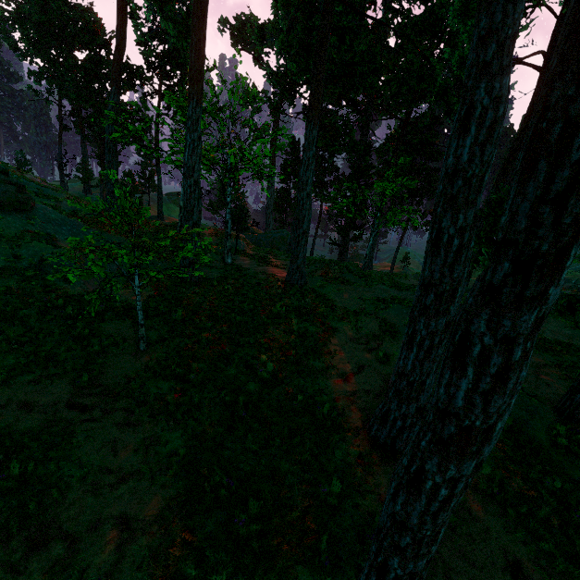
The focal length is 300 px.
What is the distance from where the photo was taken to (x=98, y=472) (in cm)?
588

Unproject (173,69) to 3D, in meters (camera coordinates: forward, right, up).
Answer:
(30.02, -11.81, 22.31)

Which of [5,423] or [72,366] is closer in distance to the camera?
[5,423]

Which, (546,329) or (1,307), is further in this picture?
(546,329)

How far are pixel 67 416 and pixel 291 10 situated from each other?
2275 cm

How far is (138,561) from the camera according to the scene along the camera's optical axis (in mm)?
4618

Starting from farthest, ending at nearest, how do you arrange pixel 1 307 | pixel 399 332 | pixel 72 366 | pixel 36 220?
pixel 36 220 → pixel 399 332 → pixel 1 307 → pixel 72 366

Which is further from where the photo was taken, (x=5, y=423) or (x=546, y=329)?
(x=546, y=329)

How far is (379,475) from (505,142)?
102 meters

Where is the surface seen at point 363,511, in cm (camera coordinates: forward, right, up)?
(573, 142, -428)

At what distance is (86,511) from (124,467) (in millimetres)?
938

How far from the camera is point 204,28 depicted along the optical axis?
541 inches

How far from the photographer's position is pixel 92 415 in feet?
23.7

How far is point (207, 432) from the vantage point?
7.10 m

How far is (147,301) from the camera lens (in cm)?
1389

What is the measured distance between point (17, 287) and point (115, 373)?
19.4ft

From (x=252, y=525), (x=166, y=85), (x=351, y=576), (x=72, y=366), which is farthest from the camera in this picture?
(x=166, y=85)

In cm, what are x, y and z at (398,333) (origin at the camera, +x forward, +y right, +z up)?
(1331, 487, -196)

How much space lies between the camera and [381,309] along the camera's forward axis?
15226 millimetres

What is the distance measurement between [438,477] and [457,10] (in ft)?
77.9

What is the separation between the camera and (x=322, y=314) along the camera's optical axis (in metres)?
14.4

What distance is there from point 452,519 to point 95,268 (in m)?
9.76

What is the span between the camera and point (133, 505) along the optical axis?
17.7ft
